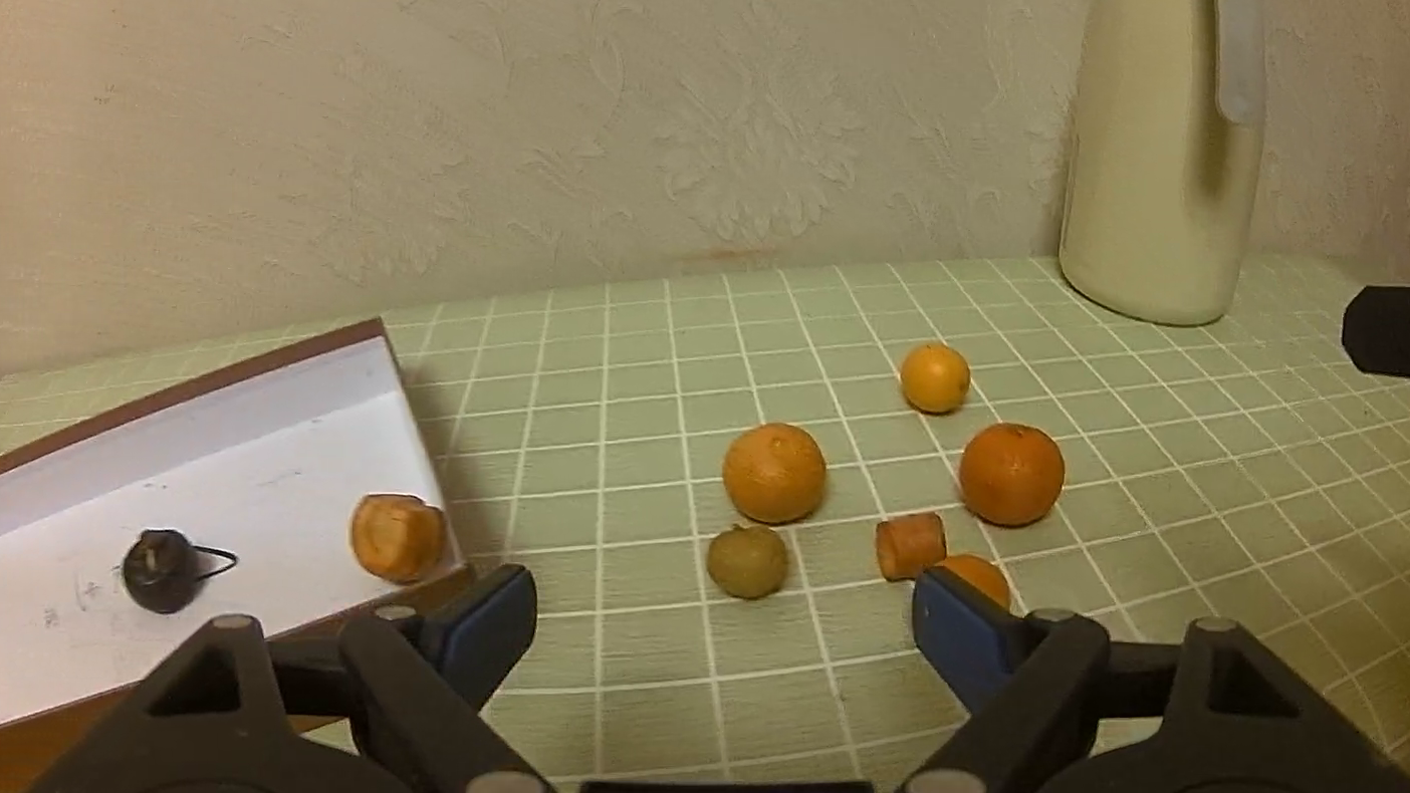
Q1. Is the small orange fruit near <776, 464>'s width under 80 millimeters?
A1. Yes.

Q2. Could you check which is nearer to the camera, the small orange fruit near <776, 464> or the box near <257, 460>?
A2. small orange fruit

